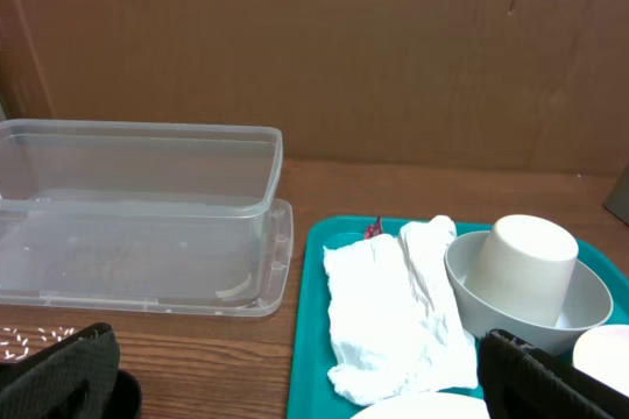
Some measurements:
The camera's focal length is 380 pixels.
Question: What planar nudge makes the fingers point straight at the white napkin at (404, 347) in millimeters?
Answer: 76mm right, then 138mm down

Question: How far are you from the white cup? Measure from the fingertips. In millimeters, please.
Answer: around 235mm

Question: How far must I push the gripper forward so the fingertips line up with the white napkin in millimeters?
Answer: around 133mm

